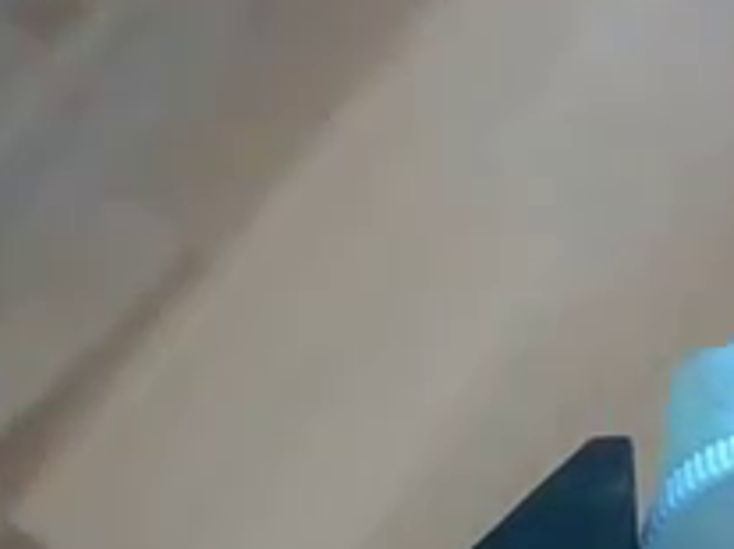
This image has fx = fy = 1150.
Query: Quick check: how far is the surface at (x=8, y=90) from the surface at (x=540, y=511), in meters? Reply in plain English.
Result: Estimated: 0.389 m.
Query: how far the surface at (x=452, y=65) from the surface at (x=654, y=47)
Report lengths in meters. Reply in plain English.
Result: I'd say 0.074 m.
Query: camera to the surface at (x=452, y=65) distance pls
Report lengths in meters. Reply in plain English.
Result: It's roughly 0.427 m from the lens.
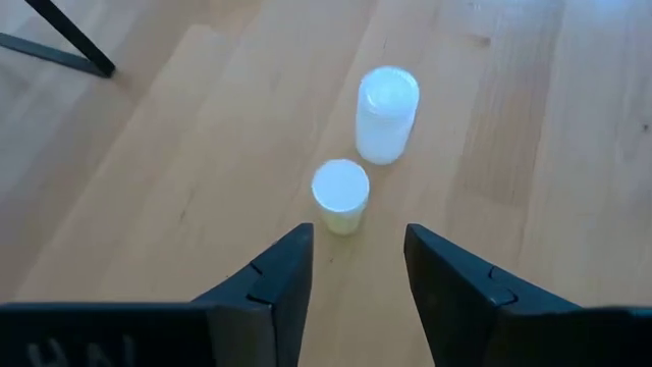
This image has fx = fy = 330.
Query: Quick check: how far is the surface at (x=278, y=82) from the surface at (x=161, y=100), in meters? Reply in plain English.
Result: Estimated: 0.090 m.
Query: how far the surface at (x=280, y=63) from the surface at (x=508, y=296)
Report lengths in meters. Reply in plain English.
Result: I'd say 0.238 m.
Query: camera to the surface at (x=161, y=100) distance pls
Report lengths in meters. Reply in plain English.
Result: It's roughly 0.249 m from the lens.
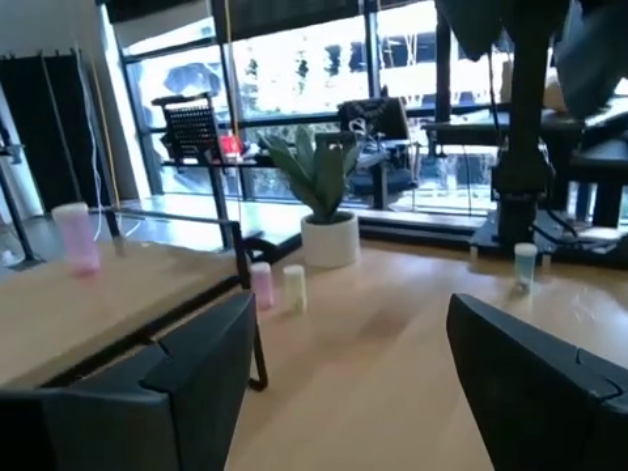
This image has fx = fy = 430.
Query: Quick check: how far is the surface at (x=529, y=250) from the surface at (x=46, y=251), in meters? Reply in plain English.
Result: Estimated: 3.829 m.
Query: how far the surface at (x=56, y=73) from the surface at (x=466, y=310)
Report lengths in meters. Reply in plain English.
Result: I'd say 5.049 m.
Query: camera to the surface at (x=46, y=251) distance pls
Report lengths in meters. Reply in plain English.
Result: It's roughly 3.465 m from the lens.
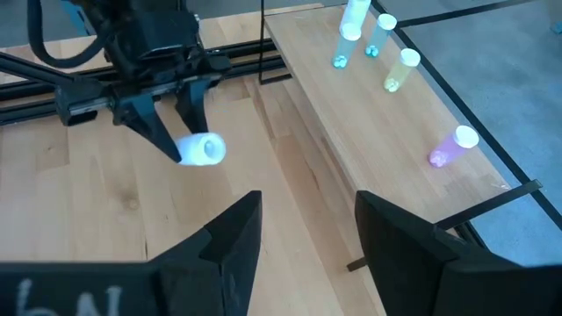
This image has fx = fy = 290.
Query: Quick check: how far is the surface at (x=435, y=96) from the surface at (x=536, y=215), in meters? Reply in plain English.
Result: Estimated: 1.664 m.
Query: how far the surface at (x=169, y=211) from the surface at (x=467, y=124)
Report lengths in meters. Reply in plain English.
Result: I'd say 1.964 m.
Query: camera to the surface at (x=169, y=211) distance pls
Report lengths in meters. Reply in plain English.
Result: It's roughly 0.442 m from the lens.
